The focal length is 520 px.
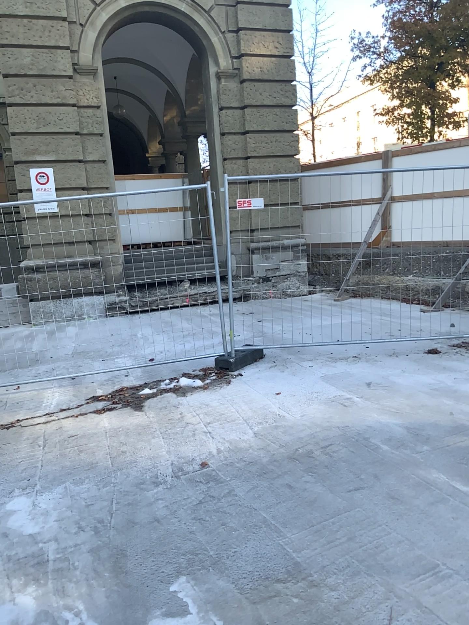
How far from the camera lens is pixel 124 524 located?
2.75m

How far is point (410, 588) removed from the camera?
2.06 meters

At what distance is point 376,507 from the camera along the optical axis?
2648 millimetres

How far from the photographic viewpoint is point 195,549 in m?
2.48

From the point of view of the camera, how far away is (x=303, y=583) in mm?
2172

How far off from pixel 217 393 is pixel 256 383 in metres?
0.42

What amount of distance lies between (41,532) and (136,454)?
943 millimetres

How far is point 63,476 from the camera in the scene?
338cm

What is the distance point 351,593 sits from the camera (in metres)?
2.08

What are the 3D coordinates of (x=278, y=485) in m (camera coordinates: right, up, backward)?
(0.26, -1.04, -3.00)

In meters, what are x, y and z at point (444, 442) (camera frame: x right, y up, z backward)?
(1.34, -0.87, -3.29)

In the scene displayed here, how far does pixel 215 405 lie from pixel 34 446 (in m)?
1.47

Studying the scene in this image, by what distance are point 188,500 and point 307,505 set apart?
677mm

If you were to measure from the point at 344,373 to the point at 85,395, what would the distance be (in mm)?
2493

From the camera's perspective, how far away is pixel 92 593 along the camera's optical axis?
225 cm

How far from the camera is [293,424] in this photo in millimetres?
3840

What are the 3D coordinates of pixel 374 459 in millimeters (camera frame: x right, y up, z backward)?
(858, -939, -3170)
